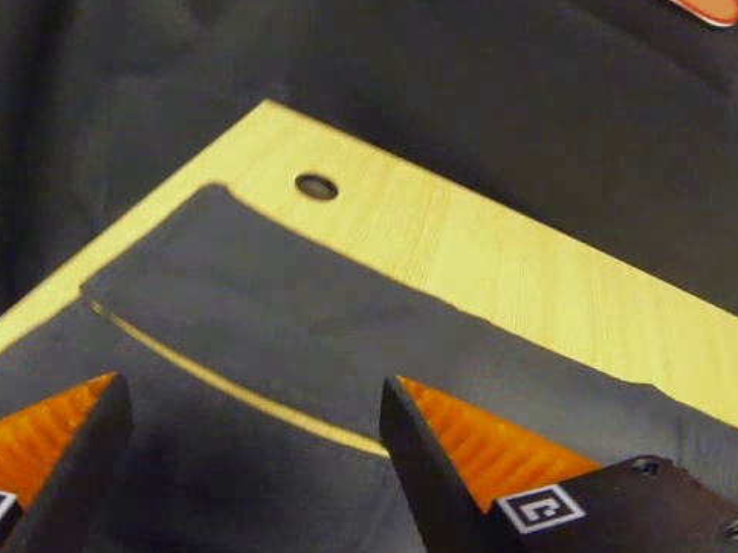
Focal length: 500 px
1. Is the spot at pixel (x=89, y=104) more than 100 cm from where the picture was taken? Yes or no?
no
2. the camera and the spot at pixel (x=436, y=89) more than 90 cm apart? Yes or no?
no
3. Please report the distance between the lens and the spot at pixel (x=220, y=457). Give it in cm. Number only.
25.9
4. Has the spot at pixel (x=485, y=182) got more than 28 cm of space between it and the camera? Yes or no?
yes
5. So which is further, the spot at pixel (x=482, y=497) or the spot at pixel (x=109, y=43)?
spot at pixel (x=109, y=43)
